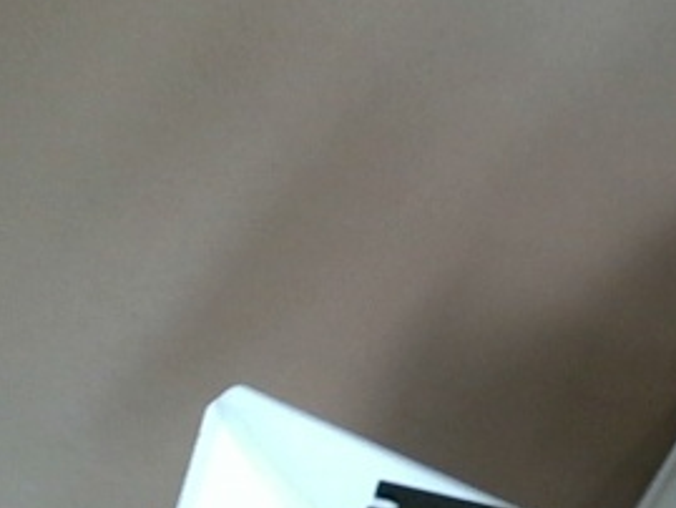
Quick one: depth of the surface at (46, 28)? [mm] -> 505 millimetres.
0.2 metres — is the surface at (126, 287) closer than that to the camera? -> Nope.
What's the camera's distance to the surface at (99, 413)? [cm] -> 57.0 centimetres.
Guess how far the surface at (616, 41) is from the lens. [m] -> 0.423 metres.
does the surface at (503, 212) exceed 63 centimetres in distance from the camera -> Nope.
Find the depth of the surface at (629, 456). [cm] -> 47.9 centimetres.
